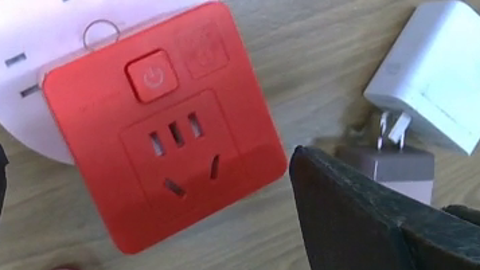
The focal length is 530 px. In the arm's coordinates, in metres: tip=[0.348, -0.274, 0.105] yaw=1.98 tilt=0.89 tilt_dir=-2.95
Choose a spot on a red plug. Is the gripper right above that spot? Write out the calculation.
Red plug: at (163, 118)
Spot straight below the gripper: (147, 155)
Error right in the image: about 0.004 m
Error up in the image: about 0.010 m
Image right, in the arm's axes = (cos(yaw), sin(yaw)) = (cos(1.98), sin(1.98)) = (-0.398, 0.917)
Image up, in the arm's axes = (-sin(yaw), cos(yaw)) = (-0.917, -0.398)
Move = error right * image right + error up * image up = 0.004 * (-0.398, 0.917) + 0.010 * (-0.917, -0.398) = (-0.011, 0.000) m
Target = tip + move = (0.348, -0.274) + (-0.011, 0.000) = (0.337, -0.274) m
Length of the move = sqrt((-0.011)^2 + 0.000^2) = 0.011 m
Lined up (within 0.02 m)? 0.011 < 0.02, so yes
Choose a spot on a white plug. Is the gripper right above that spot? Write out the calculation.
White plug: at (448, 74)
Spot straight below the gripper: (147, 155)
Error right in the image: about 0.153 m
Error up in the image: about 0.024 m
Image right, in the arm's axes = (cos(yaw), sin(yaw)) = (cos(1.98), sin(1.98)) = (-0.398, 0.917)
Image up, in the arm's axes = (-sin(yaw), cos(yaw)) = (-0.917, -0.398)
Move = error right * image right + error up * image up = 0.153 * (-0.398, 0.917) + 0.024 * (-0.917, -0.398) = (-0.083, 0.131) m
Target = tip + move = (0.348, -0.274) + (-0.083, 0.131) = (0.265, -0.143) m
Length of the move = sqrt((-0.083)^2 + 0.131^2) = 0.155 m
Lined up (within 0.02 m)? 0.155 >= 0.02, so no
